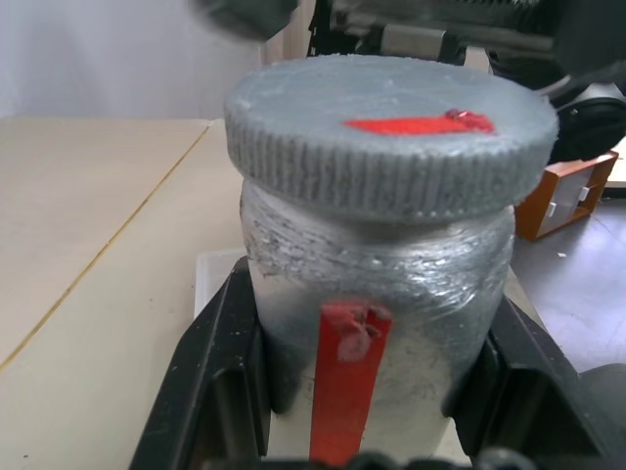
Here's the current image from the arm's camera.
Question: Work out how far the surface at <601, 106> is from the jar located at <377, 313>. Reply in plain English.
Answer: Around 317 mm.

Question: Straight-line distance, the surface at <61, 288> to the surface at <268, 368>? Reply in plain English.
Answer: Somewhere around 324 mm.

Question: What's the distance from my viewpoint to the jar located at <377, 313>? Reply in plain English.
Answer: Looks like 55 mm.

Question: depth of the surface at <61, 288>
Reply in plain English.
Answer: I'd estimate 321 mm.

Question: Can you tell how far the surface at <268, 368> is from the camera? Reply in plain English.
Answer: The camera is 71 mm from the surface at <268, 368>.

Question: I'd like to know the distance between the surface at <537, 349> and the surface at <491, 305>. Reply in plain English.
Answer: It's about 12 mm.

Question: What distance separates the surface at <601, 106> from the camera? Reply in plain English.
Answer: About 277 mm from the camera.

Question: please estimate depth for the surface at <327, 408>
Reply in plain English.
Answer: Roughly 66 mm from the viewpoint.

